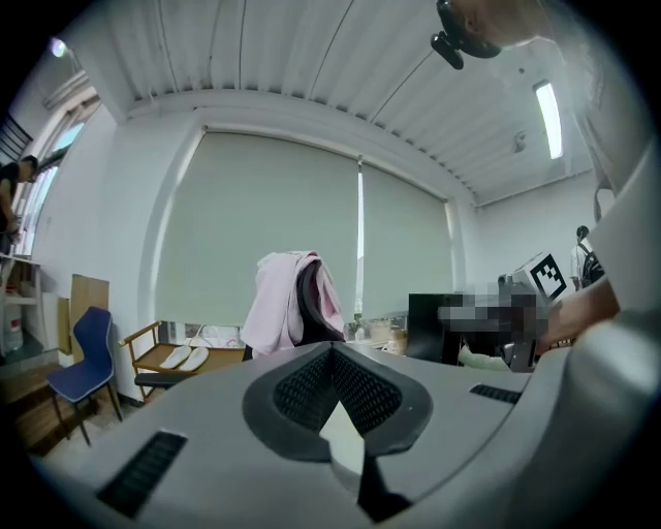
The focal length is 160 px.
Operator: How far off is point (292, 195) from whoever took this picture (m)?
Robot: 1.3 meters
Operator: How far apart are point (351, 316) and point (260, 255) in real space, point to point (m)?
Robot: 1.0 meters
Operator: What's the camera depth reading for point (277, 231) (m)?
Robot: 1.3 meters
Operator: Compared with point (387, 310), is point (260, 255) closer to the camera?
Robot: yep
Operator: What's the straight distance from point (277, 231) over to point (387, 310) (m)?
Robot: 1.4 meters
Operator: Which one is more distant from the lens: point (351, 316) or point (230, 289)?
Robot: point (351, 316)
